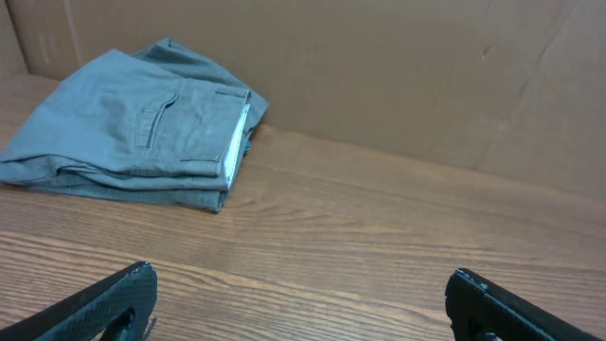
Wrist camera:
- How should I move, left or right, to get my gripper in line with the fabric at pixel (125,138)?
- left
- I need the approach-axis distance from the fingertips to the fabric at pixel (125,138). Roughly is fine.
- 28cm
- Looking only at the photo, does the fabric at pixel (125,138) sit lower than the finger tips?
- no
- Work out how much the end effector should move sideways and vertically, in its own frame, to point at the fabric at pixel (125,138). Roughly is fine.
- 22cm left, 6cm down
